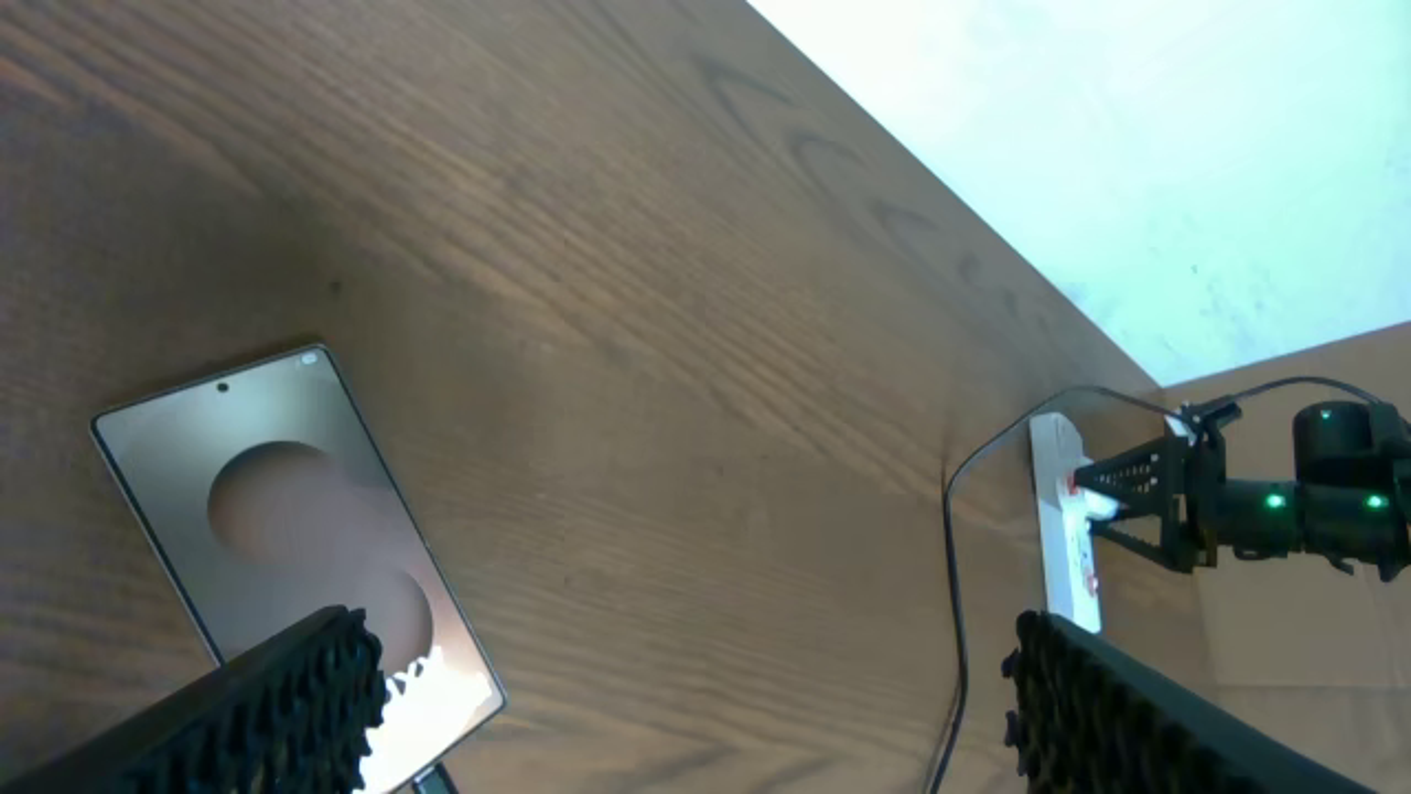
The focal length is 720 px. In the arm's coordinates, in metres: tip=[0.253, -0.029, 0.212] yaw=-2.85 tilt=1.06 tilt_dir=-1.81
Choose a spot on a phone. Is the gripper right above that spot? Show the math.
Phone: pixel (248, 466)
Going straight down, the gripper lands at: (282, 673)
Offset right in the picture ≈ -0.028 m
Offset up in the picture ≈ 0.067 m
Picture right, in the arm's axes = (cos(yaw), sin(yaw)) = (cos(-2.85), sin(-2.85)) = (-0.958, -0.287)
Picture up, in the arm's axes = (-sin(yaw), cos(yaw)) = (0.287, -0.958)
Move = offset right * picture right + offset up * picture up = -0.028 * (-0.958, -0.287) + 0.067 * (0.287, -0.958) = (0.046, -0.056) m
Target = tip + move = (0.253, -0.029) + (0.046, -0.056) = (0.299, -0.085) m
Distance to move = sqrt(0.046^2 + (-0.056)^2) = 0.072 m
Lined up (within 0.02 m)? 0.072 >= 0.02, so no
